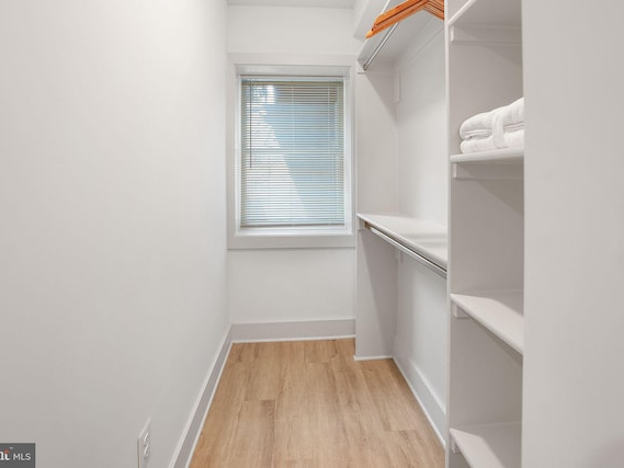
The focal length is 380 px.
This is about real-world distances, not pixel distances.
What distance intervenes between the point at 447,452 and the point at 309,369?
1403 mm

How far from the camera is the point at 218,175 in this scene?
247cm

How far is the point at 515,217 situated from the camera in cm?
110

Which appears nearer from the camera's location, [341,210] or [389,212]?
[389,212]

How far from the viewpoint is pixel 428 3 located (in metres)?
1.45

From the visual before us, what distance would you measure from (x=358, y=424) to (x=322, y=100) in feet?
7.56

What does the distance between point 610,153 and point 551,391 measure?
0.34 metres

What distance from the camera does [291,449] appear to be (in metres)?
1.67

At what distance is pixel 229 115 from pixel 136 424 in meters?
2.18

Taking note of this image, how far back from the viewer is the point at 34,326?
2.17 ft

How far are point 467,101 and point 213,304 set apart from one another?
176 centimetres

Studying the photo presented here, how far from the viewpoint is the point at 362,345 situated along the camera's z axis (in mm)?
2587

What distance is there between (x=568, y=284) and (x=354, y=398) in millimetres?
1782

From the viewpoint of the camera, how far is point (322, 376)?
2.35 meters

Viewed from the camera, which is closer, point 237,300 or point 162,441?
point 162,441

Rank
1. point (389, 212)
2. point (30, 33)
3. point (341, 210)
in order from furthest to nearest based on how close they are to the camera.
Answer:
point (341, 210) → point (389, 212) → point (30, 33)

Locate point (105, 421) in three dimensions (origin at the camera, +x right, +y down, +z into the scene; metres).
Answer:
(-0.50, 0.45, 0.91)

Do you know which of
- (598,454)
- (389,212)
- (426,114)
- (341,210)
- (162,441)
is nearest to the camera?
(598,454)

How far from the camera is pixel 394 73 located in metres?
2.49

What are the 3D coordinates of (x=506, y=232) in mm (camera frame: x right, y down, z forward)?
(557, -3, 1094)

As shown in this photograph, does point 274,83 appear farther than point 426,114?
Yes

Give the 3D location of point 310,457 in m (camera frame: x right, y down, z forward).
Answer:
(-0.01, 0.96, 1.62)

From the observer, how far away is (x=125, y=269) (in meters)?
1.03
